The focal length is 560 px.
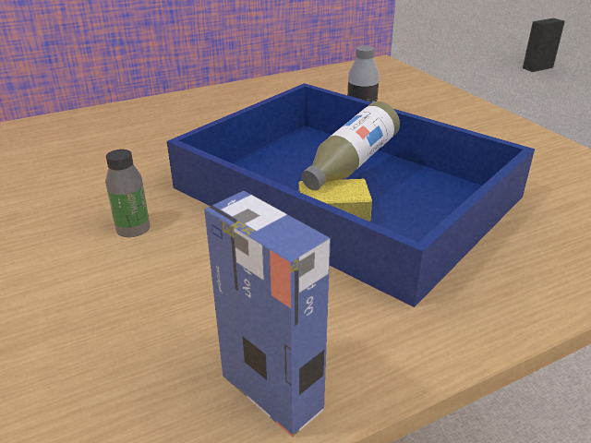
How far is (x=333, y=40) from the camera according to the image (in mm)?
1259

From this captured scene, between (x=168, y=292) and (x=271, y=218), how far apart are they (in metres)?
0.261

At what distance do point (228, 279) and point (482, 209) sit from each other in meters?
0.362

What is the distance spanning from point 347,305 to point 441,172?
13.30 inches

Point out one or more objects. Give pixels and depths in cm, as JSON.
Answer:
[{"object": "box", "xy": [271, 306], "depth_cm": 41.0}, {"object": "bottle", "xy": [352, 145], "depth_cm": 73.2}]

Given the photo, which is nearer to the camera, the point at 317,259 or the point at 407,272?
the point at 317,259

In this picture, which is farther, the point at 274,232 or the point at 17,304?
the point at 17,304

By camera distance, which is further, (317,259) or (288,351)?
(288,351)

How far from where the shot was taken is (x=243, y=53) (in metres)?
1.175

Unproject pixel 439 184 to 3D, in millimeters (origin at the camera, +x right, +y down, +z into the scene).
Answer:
(209, -55, 820)

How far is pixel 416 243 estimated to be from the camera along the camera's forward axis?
22.62 inches

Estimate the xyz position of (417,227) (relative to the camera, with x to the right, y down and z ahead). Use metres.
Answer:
(0.158, 0.008, 0.727)

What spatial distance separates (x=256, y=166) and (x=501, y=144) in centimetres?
35.7

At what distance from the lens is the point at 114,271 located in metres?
0.658

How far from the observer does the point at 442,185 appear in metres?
0.816

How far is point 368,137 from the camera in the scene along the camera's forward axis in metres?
0.750

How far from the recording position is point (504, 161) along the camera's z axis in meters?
0.777

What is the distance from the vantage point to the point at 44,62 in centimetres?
100.7
